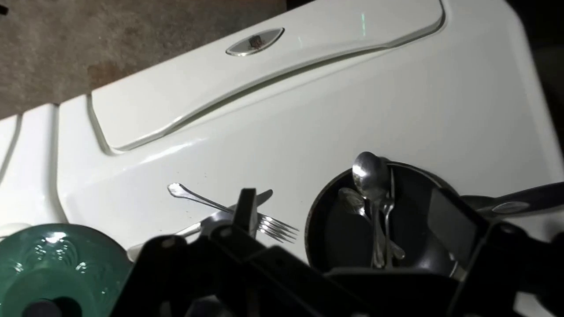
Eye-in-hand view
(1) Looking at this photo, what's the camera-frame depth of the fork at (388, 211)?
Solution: That's 440 millimetres.
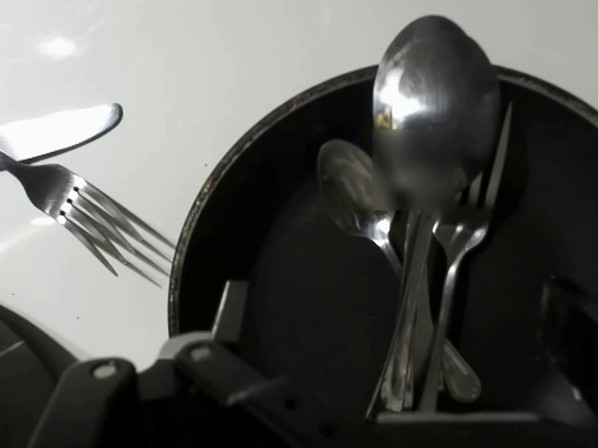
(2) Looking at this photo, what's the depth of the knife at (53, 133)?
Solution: That's 243 millimetres.
